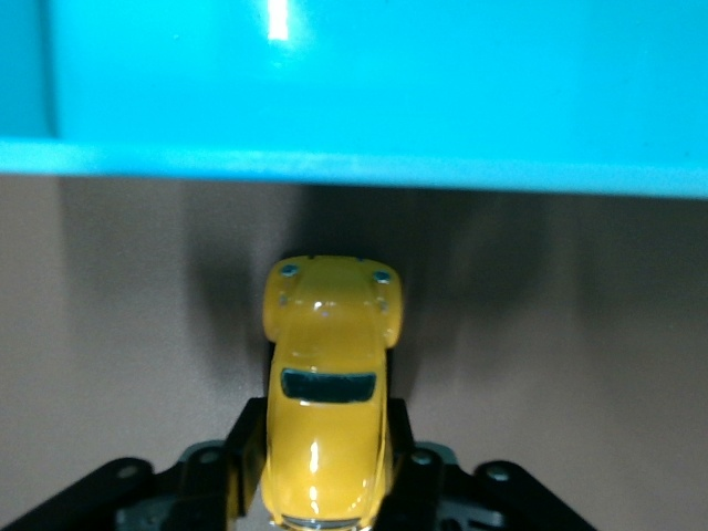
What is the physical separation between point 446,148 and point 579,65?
0.057 m

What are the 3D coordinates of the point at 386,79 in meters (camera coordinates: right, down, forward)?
(0.011, -0.067, 0.151)

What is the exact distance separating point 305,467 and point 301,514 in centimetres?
1.5

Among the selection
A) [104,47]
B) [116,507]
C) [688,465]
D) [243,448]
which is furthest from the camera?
[688,465]

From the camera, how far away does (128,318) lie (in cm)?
15.9

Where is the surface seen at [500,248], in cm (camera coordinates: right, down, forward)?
(5.5, -0.7, 16.2)

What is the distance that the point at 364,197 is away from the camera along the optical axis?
0.157 meters

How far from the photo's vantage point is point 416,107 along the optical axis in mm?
153

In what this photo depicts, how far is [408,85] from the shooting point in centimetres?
15.2

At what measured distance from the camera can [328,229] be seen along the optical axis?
158 millimetres

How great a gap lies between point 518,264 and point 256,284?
10.0cm

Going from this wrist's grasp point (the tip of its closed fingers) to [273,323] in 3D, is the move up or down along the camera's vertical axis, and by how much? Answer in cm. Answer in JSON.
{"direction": "up", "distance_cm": 4.1}

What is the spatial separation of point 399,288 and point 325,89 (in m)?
0.075

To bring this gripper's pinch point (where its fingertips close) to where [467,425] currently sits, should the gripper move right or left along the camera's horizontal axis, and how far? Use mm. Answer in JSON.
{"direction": "right", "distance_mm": 56}

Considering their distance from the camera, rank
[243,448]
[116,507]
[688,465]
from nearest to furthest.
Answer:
[116,507] < [243,448] < [688,465]

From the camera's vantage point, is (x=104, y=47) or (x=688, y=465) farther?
(x=688, y=465)

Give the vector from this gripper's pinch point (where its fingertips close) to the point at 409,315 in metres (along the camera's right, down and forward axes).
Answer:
(0.031, -0.041, 0.001)

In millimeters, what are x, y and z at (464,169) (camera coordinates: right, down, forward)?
(38, -35, 153)

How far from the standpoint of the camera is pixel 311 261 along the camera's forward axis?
149mm

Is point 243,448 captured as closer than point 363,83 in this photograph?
Yes

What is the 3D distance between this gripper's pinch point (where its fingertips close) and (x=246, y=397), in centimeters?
3.4

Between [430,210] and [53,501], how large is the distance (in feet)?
0.450

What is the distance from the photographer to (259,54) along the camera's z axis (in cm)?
14.8

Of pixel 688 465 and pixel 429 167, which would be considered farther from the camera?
pixel 688 465

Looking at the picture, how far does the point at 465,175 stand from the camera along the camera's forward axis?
0.153 metres

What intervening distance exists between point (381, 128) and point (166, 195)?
0.081 meters

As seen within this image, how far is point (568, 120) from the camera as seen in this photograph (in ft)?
0.515
